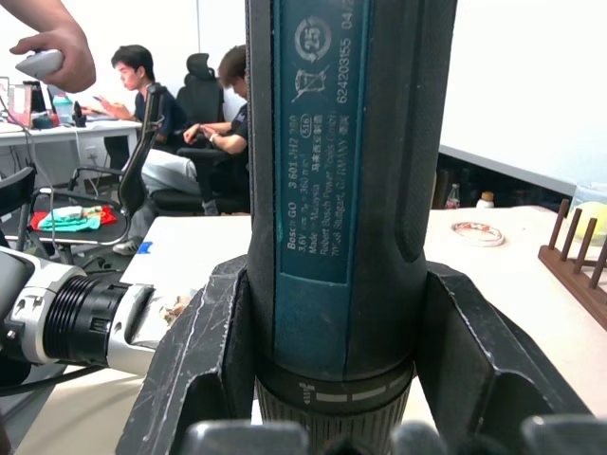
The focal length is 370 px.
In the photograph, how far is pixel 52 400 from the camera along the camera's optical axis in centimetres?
29.5

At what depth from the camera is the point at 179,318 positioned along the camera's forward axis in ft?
0.218

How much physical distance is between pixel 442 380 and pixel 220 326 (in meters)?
0.043

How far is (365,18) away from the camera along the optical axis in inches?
2.16

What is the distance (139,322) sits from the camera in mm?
237

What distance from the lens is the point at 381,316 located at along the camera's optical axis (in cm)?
6.9

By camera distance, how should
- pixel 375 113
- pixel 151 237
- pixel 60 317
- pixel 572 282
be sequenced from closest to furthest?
pixel 375 113, pixel 60 317, pixel 572 282, pixel 151 237

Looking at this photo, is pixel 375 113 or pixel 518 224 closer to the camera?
pixel 375 113

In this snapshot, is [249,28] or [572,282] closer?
[249,28]

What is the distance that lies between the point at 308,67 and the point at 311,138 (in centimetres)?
1.1

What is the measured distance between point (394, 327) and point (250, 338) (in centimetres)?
2.9

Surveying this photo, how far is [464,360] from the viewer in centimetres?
6.3

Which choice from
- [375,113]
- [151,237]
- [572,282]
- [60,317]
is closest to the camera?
[375,113]

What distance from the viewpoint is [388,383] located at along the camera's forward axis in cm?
7.5

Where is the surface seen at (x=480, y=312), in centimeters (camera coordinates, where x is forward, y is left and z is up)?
(6.5, -3.1, -1.5)

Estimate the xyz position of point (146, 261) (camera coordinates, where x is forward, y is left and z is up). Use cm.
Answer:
(53.2, 22.6, -5.3)

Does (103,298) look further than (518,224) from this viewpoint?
No

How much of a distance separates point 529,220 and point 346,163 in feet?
2.534

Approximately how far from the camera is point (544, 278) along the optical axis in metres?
0.506

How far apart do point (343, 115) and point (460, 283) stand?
0.040 meters

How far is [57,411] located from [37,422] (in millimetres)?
13

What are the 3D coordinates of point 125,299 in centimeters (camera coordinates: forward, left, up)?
(23.8, 11.5, -4.8)

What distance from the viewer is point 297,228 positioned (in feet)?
0.211
